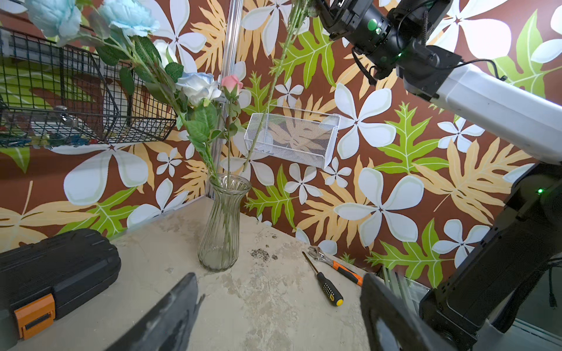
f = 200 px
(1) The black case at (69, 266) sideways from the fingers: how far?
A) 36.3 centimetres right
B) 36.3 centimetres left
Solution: B)
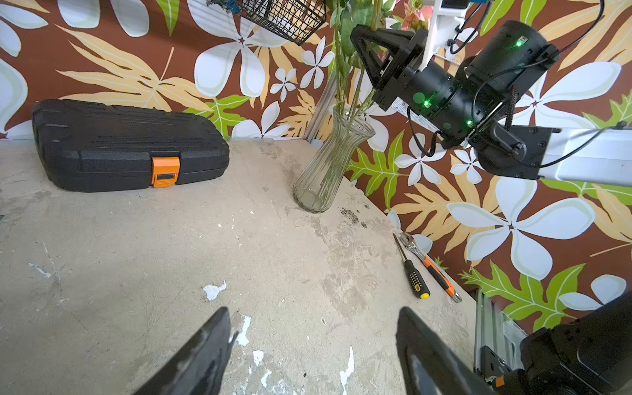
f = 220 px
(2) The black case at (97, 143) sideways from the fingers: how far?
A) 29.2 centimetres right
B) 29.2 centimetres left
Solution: B)
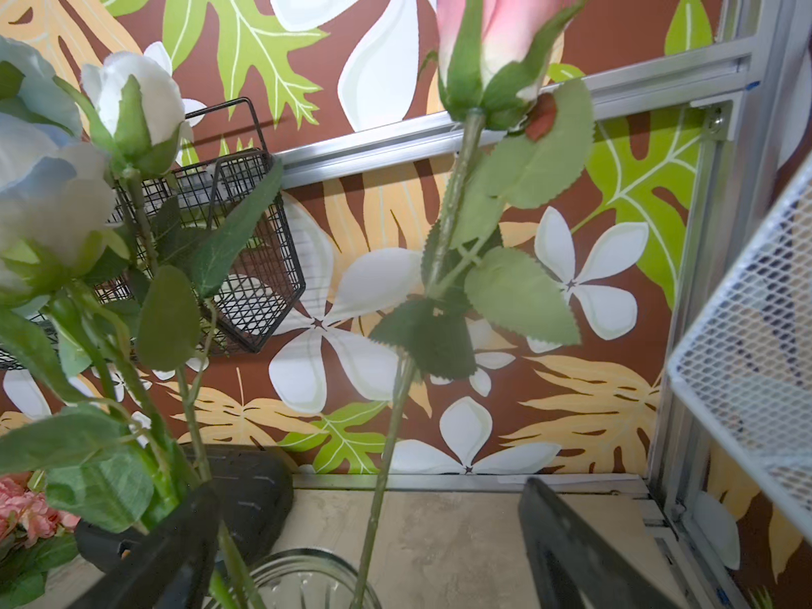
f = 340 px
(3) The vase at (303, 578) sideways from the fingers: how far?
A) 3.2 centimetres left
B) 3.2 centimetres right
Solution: A)
